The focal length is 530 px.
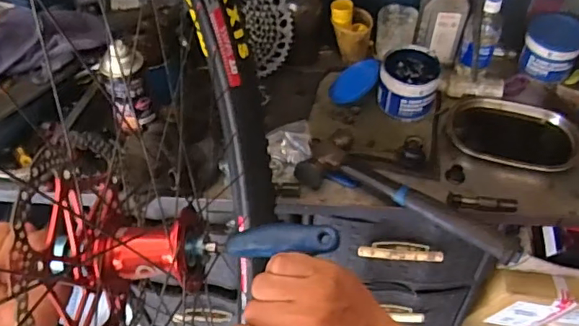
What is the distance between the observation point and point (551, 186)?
31.42 inches

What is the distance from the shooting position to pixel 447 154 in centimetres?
86.6

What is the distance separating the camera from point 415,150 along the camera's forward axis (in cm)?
82.3

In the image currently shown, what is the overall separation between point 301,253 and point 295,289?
0.03 m

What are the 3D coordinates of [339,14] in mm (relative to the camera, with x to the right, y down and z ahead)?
(96, -270, 967)

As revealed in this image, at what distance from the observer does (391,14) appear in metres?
0.99

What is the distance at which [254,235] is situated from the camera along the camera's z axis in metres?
0.41

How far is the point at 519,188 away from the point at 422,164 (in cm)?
15.6

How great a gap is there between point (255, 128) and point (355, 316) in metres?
0.39

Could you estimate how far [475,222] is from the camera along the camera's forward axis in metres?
0.73

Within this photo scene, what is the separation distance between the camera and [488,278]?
107.9cm

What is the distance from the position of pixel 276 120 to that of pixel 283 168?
0.11 metres

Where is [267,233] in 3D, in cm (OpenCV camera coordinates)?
(-1.6, 5.5, 40.5)

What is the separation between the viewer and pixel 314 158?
0.82 m

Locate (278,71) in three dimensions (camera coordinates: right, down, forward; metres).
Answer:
(-0.017, -0.173, 1.016)

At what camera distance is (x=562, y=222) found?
29.74 inches
